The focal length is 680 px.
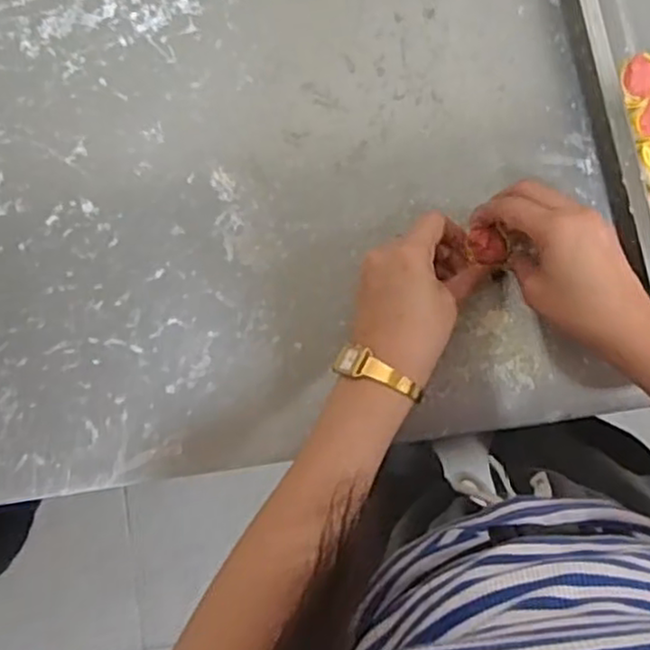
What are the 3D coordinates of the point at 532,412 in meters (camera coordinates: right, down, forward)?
(0.150, 0.057, 0.489)

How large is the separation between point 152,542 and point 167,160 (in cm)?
103.6

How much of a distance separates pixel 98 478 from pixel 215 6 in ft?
1.18

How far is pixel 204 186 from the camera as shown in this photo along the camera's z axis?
50.8 centimetres

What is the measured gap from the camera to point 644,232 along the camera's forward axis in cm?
43.1

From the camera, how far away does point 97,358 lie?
0.52 m

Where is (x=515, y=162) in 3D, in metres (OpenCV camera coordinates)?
(0.143, -0.124, 0.483)

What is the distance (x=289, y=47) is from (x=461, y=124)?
143 millimetres

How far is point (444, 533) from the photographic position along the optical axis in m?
0.41

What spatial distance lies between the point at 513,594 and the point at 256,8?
0.43 m

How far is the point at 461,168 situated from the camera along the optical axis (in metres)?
0.49

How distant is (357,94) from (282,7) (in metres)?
0.09

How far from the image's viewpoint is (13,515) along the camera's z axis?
4.282 ft

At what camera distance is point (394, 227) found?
1.621 ft

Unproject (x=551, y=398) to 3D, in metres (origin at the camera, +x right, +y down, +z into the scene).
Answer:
(0.163, 0.047, 0.487)

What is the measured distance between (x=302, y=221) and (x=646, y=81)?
10.33 inches

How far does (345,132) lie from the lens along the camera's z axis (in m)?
0.50

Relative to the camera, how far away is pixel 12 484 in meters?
0.53
